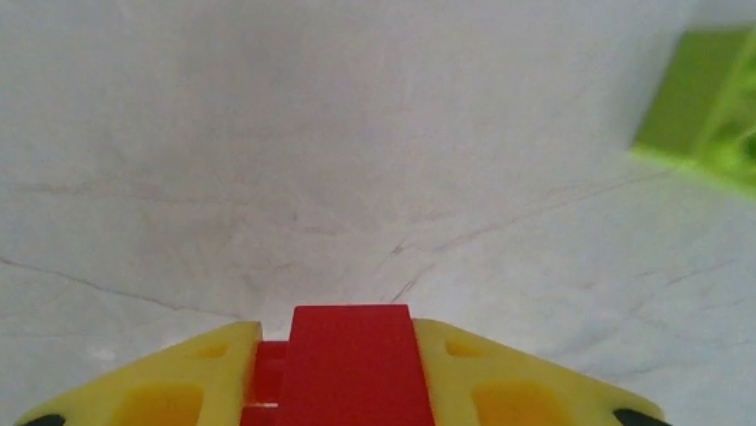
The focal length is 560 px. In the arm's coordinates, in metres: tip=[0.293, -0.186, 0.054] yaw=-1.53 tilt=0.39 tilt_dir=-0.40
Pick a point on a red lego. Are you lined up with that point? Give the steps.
Red lego: at (352, 404)
Going straight down, the gripper lands at: (335, 353)
Error right in the picture ≈ -0.002 m
Error up in the picture ≈ 0.005 m (as if seen from straight overhead; perspective puts the point's pixel below the landing spot)
Picture right, in the arm's axes = (cos(yaw), sin(yaw)) = (cos(-1.53), sin(-1.53)) = (0.041, -0.999)
Picture up, in the arm's axes = (-sin(yaw), cos(yaw)) = (0.999, 0.041)
Move = error right × picture right + error up × picture up = -0.002 × (0.041, -0.999) + 0.005 × (0.999, 0.041) = (0.005, 0.002) m
New position = tip + move = (0.293, -0.186) + (0.005, 0.002) = (0.298, -0.184) m
Length of the move = √(0.005² + 0.002²) = 0.005 m
Lined up (within 0.02 m)? 0.005 < 0.02, so yes
